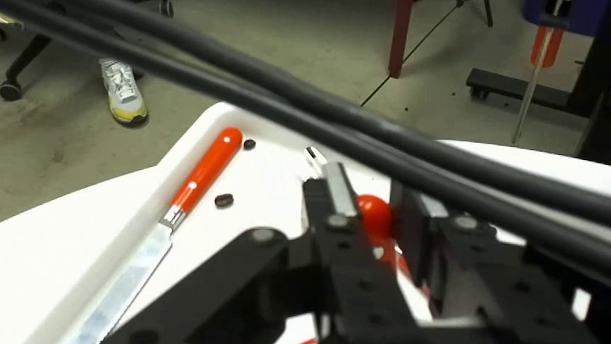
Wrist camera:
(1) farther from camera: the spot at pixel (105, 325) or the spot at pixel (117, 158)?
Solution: The spot at pixel (117, 158)
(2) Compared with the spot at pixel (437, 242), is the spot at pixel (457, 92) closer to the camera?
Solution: No
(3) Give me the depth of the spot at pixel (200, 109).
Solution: Approximately 159.6 centimetres
